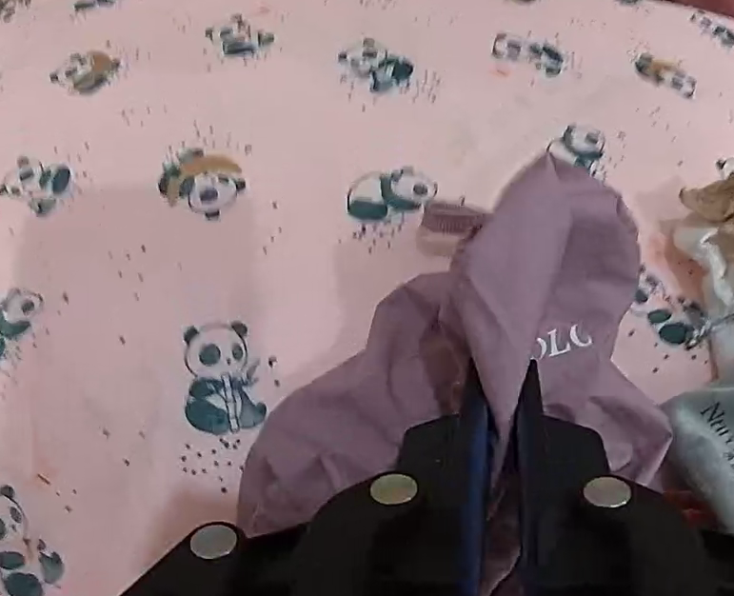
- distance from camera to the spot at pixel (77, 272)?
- 18.9cm
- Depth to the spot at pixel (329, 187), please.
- 20.9cm
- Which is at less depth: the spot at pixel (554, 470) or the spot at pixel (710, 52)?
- The spot at pixel (554, 470)
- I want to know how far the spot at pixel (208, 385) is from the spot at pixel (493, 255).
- 9.7cm
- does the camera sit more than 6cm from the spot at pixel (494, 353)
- Yes
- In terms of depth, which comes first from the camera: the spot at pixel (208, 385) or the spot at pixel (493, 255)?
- The spot at pixel (493, 255)
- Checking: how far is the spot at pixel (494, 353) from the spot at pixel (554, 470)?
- 2.9cm
